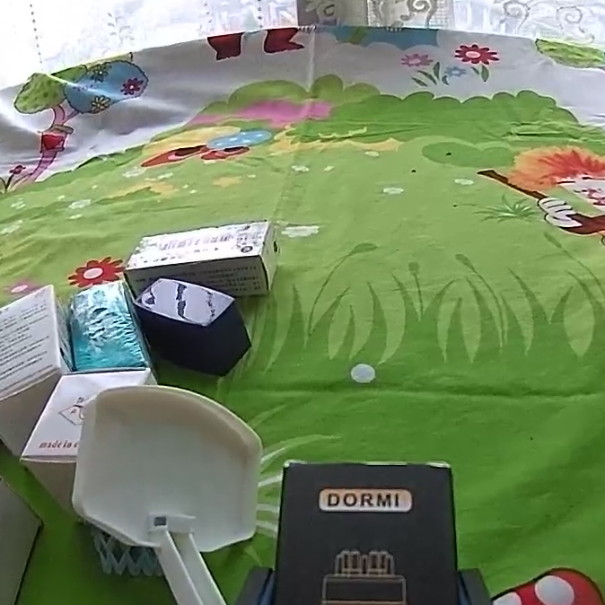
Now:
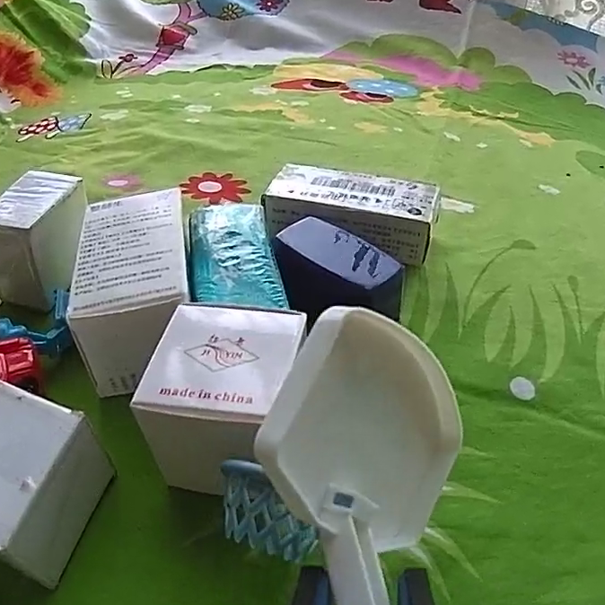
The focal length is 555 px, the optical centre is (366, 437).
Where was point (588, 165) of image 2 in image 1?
[434, 156]
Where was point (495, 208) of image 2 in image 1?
[338, 223]
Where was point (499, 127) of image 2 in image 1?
[346, 146]
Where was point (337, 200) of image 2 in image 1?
[182, 258]
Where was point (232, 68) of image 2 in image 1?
[107, 158]
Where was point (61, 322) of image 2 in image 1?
out of view
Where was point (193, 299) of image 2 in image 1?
[73, 370]
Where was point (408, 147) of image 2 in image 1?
[260, 190]
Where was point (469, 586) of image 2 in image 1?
hidden
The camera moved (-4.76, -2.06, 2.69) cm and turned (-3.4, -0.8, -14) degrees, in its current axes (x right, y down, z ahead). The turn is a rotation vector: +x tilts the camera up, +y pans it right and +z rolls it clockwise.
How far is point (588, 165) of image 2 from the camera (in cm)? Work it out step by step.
Same point in image 1: (434, 156)
Lens distortion: too large to triangulate
Depth: about 32.8 cm
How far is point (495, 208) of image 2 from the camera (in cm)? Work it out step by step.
Same point in image 1: (338, 223)
Lens distortion: too large to triangulate
Depth: about 27.2 cm
